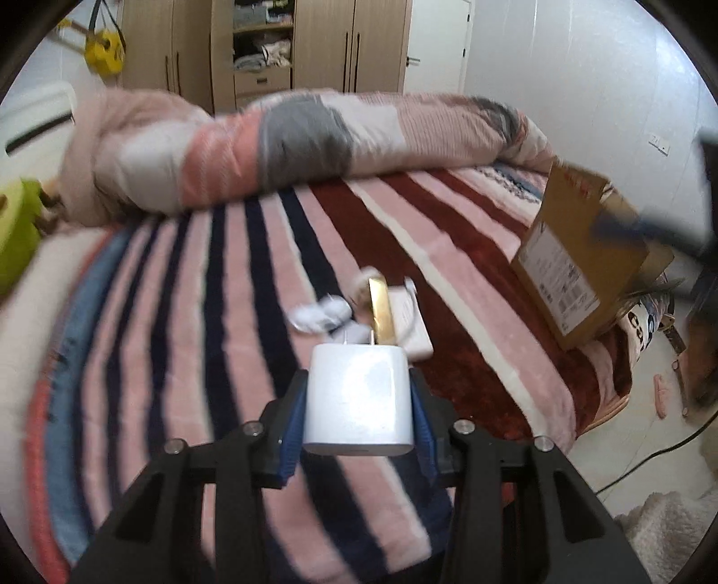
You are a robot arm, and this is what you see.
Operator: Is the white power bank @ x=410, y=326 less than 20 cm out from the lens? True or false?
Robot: false
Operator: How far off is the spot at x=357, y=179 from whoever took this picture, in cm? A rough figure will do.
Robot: ~55 cm
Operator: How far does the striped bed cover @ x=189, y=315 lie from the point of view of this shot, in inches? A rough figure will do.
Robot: ~11 in
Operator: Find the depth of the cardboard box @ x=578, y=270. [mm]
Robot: ~233 mm
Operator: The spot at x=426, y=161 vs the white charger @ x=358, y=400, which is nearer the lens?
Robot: the white charger @ x=358, y=400
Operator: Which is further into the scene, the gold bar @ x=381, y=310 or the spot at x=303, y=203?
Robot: the spot at x=303, y=203
